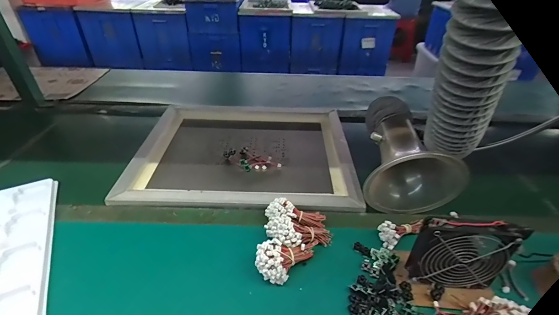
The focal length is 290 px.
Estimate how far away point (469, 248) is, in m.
0.416
